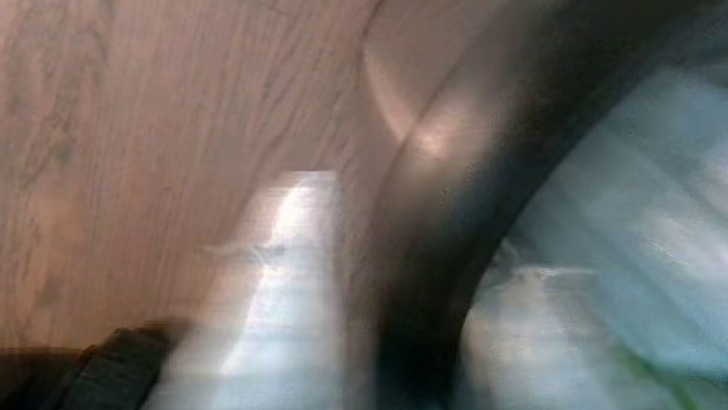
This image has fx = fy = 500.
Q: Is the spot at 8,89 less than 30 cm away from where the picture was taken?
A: nope
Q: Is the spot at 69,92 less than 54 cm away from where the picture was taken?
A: yep
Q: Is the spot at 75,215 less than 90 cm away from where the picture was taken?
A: yep
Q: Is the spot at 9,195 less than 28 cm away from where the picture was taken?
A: nope
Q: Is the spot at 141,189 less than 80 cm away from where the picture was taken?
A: yep
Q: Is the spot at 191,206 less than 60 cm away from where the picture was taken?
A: yep
